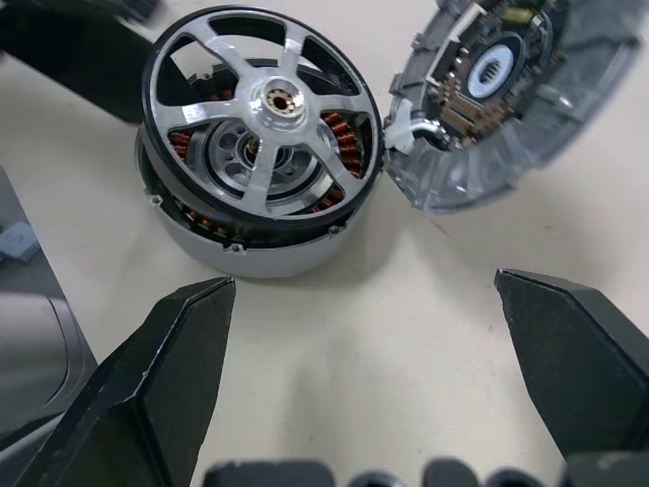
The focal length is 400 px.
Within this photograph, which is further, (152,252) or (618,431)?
(152,252)

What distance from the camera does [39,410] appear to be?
279 mm

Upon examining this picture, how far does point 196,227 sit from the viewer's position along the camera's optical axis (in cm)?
13.9

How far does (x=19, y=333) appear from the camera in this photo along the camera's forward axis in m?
0.28

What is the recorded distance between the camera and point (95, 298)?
0.514 ft

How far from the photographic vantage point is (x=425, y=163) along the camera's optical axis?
0.457 ft

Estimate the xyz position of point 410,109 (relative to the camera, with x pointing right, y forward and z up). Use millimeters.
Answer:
(35, 151, 50)

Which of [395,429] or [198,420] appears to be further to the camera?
[395,429]

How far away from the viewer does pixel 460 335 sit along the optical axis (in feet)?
0.51

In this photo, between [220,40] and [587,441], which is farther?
[220,40]

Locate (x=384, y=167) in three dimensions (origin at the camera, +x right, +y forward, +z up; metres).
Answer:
(0.026, 0.156, 0.029)

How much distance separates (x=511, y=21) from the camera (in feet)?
0.40

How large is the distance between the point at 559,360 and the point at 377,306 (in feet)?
0.29

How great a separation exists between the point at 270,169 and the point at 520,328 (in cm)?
8.6

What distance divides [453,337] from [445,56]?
10.6 cm

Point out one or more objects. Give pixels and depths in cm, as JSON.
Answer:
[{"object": "spoked rotor", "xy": [261, 111], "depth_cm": 13.3}, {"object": "motor housing", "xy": [238, 250], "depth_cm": 13.9}, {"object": "grey disc", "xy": [507, 92], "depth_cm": 11.8}]

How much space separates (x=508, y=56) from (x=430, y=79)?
0.03m

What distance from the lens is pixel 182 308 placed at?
0.07 m
